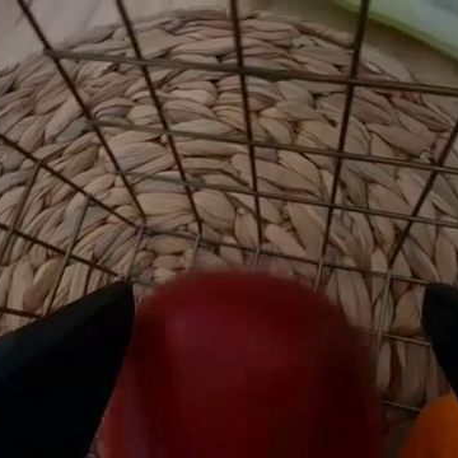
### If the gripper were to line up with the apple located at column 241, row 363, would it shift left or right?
Left.

